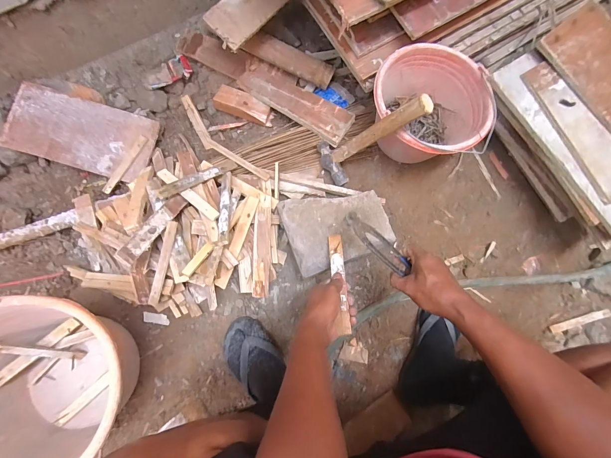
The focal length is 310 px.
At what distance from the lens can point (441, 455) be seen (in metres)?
0.352

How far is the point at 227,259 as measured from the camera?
2.075ft

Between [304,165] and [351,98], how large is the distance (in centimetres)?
23.2

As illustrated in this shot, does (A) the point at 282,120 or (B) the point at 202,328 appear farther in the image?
(A) the point at 282,120

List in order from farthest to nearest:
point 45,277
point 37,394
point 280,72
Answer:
point 280,72, point 45,277, point 37,394

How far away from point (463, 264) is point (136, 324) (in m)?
0.774

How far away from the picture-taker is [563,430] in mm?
309

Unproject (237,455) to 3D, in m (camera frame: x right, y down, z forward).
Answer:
(-0.066, 0.222, 0.307)

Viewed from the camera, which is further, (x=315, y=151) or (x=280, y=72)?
(x=280, y=72)

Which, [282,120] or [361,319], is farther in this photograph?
[282,120]

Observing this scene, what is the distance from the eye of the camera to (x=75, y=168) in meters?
0.765

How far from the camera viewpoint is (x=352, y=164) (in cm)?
78.8

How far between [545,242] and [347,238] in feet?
1.885

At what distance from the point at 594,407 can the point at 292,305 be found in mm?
516

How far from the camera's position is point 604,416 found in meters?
0.302

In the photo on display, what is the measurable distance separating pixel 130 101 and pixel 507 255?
1.046 meters

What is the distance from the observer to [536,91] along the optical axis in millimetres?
662

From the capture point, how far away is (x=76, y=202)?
705mm

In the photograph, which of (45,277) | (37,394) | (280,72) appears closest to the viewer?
(37,394)

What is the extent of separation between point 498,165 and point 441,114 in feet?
0.667

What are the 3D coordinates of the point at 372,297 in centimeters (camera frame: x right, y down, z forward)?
(16.0, 16.4, 75.1)

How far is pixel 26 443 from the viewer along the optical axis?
56.4cm

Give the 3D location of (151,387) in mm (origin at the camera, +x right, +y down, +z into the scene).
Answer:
(-323, 332, 660)
